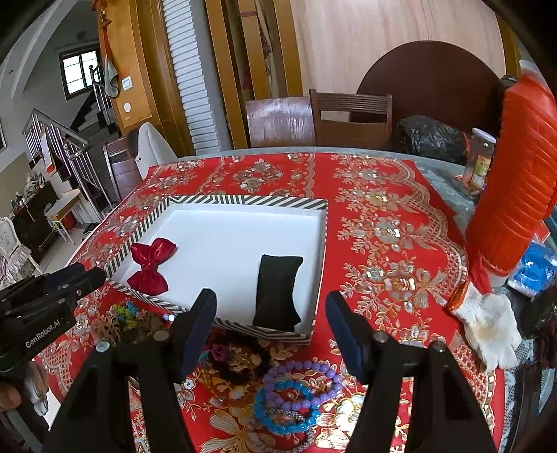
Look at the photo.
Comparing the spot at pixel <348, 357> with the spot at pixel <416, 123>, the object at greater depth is the spot at pixel <416, 123>.
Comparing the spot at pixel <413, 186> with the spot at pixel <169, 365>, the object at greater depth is the spot at pixel <413, 186>.
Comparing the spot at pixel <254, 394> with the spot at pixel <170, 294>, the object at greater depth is the spot at pixel <170, 294>.
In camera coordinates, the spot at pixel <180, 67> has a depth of 0.838 meters.
